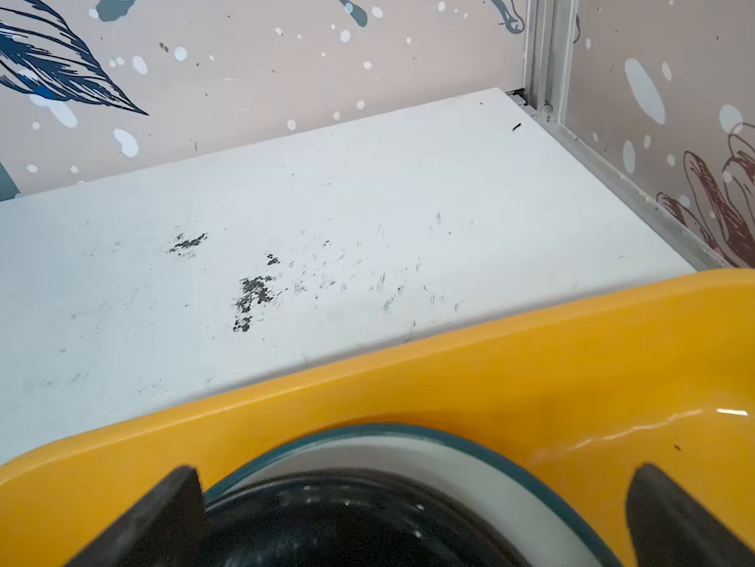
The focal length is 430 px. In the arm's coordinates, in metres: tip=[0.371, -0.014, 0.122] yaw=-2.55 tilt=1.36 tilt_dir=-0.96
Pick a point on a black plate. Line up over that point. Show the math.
Black plate: at (368, 553)
Going straight down, the gripper lands at: (427, 558)
Error right in the image: about -0.018 m
Error up in the image: about 0.004 m
Image right, in the arm's axes = (cos(yaw), sin(yaw)) = (cos(-2.55), sin(-2.55)) = (-0.830, -0.558)
Image up, in the arm's axes = (-sin(yaw), cos(yaw)) = (0.558, -0.830)
Move = error right * image right + error up * image up = -0.018 * (-0.830, -0.558) + 0.004 * (0.558, -0.830) = (0.017, 0.007) m
Target = tip + move = (0.371, -0.014) + (0.017, 0.007) = (0.388, -0.007) m
Length of the move = sqrt(0.017^2 + 0.007^2) = 0.018 m
Already lined up (within 0.02 m)? 0.018 < 0.02, so yes
